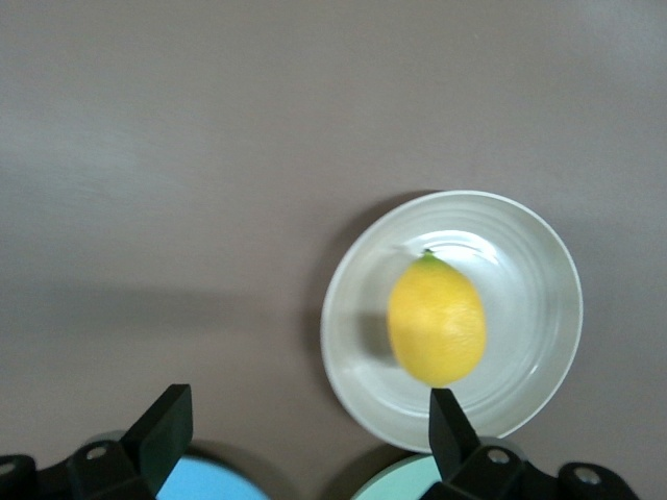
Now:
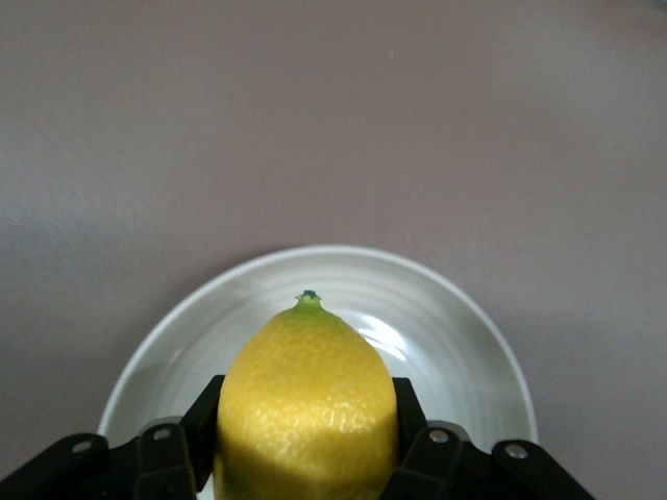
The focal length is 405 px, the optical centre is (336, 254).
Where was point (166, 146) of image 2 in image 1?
[320, 129]
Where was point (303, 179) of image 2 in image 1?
[415, 141]
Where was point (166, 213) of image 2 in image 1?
[326, 176]
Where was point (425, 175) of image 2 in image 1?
[501, 127]
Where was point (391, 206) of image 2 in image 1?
[477, 154]
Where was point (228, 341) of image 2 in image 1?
[379, 257]
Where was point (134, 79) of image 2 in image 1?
[293, 83]
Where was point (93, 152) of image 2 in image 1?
[274, 140]
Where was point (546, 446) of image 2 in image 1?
[589, 310]
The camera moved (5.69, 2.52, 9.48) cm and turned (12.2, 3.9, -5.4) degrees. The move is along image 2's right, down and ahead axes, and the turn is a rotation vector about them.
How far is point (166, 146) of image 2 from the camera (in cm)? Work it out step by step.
Same point in image 1: (320, 129)
Lens distortion: small
Corrected for the turn = (320, 129) rotated by (-12.2, -3.9, 5.4) degrees = (301, 216)
Disparity in x = 301 - 166 = 135 px
Pixels from centre = 301 - 336 = -35 px
Depth = (focal length × move right - pixels from centre × move ahead) / disparity = (405 × 5.69 - (-35) × 9.48) / 135 = (2304.45 - (-331.8)) / 135 = 2636.25 / 135 = 19.5 cm
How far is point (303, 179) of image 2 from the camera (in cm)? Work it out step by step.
Same point in image 1: (415, 141)
Lens distortion: small
Corrected for the turn = (415, 141) rotated by (-12.2, -3.9, 5.4) degrees = (390, 237)
Disparity in x = 390 - 303 = 87 px
Pixels from centre = 390 - 336 = 54 px
Depth = (focal length × move right - pixels from centre × move ahead) / disparity = (405 × 5.69 - 54 × 9.48) / 87 = (2304.45 - 511.92) / 87 = 1792.53 / 87 = 20.6 cm
